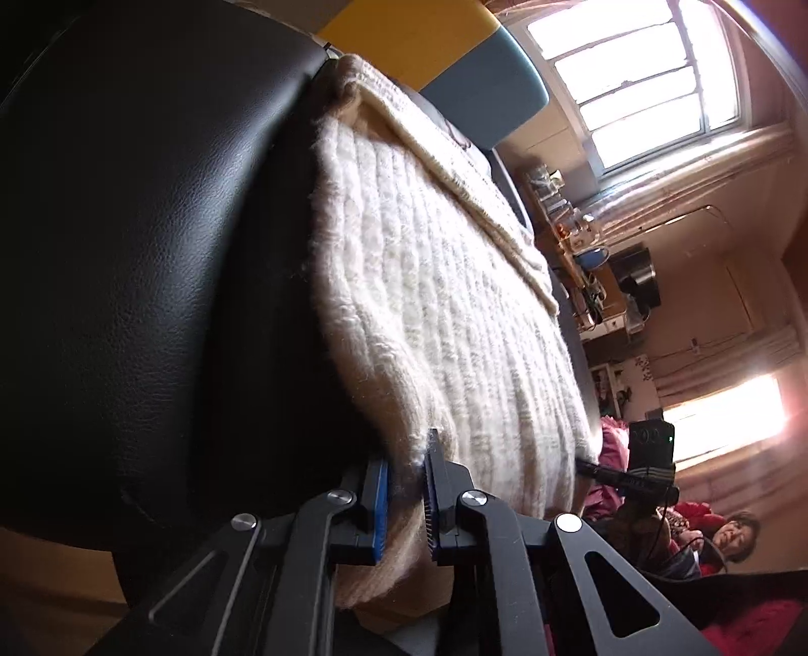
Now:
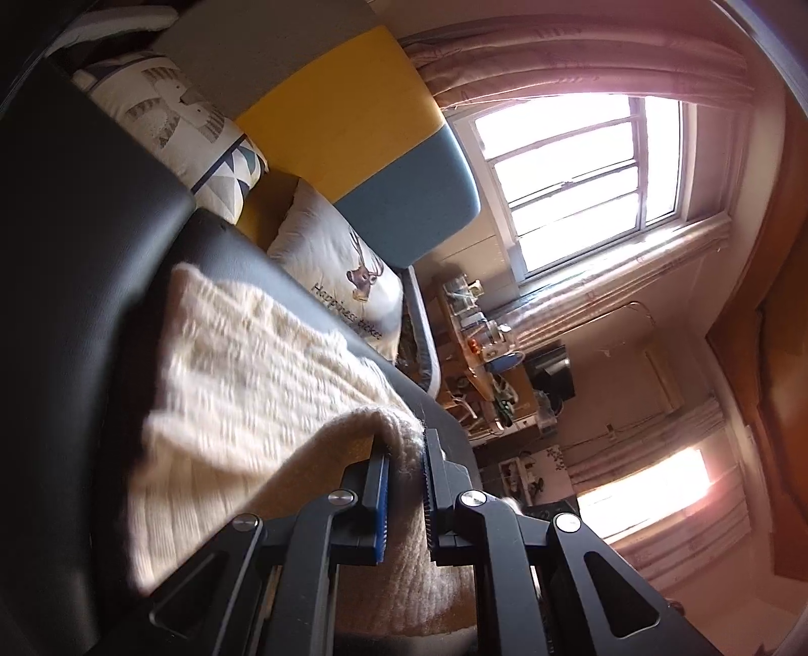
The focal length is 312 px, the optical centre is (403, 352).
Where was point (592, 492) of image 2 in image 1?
[677, 407]
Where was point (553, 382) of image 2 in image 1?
[640, 291]
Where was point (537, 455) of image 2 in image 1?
[625, 364]
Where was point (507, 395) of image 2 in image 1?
[596, 289]
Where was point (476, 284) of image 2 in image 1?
[557, 174]
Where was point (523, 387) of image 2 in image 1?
[611, 287]
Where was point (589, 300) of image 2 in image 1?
[665, 195]
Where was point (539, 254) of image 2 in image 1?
[612, 151]
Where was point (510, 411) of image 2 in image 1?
[600, 306]
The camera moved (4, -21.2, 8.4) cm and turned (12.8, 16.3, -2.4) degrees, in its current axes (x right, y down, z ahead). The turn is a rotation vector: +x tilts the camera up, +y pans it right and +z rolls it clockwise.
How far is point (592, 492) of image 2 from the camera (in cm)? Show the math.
In image 1: (677, 407)
Lens distortion: too large to triangulate
Depth ≈ 218.0 cm
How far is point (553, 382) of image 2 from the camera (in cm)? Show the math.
In image 1: (640, 291)
Lens distortion: too large to triangulate
Depth ≈ 238.7 cm
